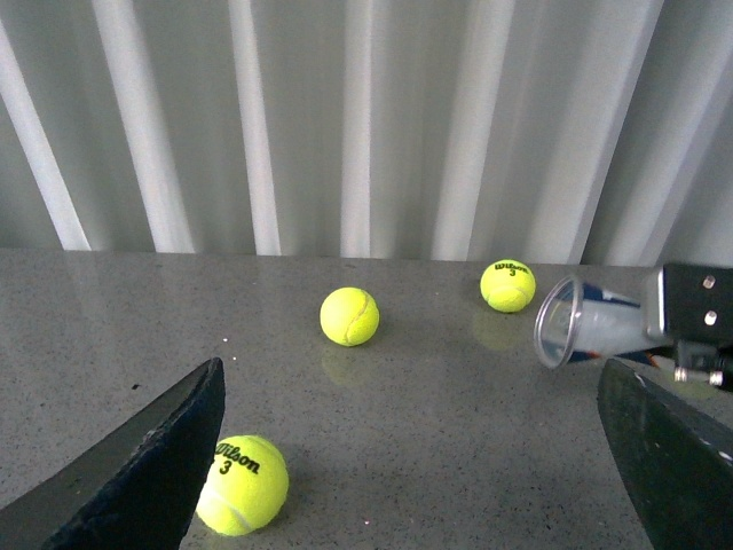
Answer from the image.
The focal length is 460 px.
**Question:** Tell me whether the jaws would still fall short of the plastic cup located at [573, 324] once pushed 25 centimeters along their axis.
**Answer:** No.

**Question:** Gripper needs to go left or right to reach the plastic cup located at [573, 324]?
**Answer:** I'm going with right.

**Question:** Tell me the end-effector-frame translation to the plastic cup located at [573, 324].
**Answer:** Go 14.0 centimeters right, 12.1 centimeters down and 19.0 centimeters forward.

